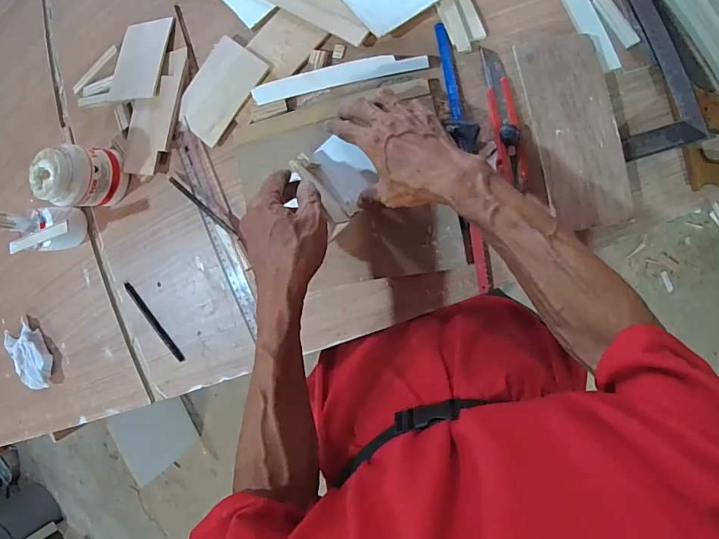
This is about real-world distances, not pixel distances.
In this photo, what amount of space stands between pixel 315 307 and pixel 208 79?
0.32 meters

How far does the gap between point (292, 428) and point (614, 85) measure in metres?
0.50

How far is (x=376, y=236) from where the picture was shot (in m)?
0.51

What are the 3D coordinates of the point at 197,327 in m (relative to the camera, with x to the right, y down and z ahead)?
(-0.215, 0.076, 0.593)

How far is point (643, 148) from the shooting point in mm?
436

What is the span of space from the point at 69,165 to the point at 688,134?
28.29 inches

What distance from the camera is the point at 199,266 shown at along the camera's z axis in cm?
58.4

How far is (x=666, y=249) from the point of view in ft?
3.78

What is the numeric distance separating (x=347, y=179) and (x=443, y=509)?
1.177ft

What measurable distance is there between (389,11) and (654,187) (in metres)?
0.36

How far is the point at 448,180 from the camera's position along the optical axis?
0.38 metres

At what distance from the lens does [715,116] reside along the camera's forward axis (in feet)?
1.33

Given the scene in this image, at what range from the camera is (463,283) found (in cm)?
51.4

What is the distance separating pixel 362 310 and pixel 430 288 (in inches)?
3.28

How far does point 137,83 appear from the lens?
0.55 m

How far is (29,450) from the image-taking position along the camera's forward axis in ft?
5.74

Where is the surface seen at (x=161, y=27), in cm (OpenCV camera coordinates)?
(-27.7, -34.2, 55.2)

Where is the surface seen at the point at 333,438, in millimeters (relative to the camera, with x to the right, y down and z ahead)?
(-26, 166, 440)
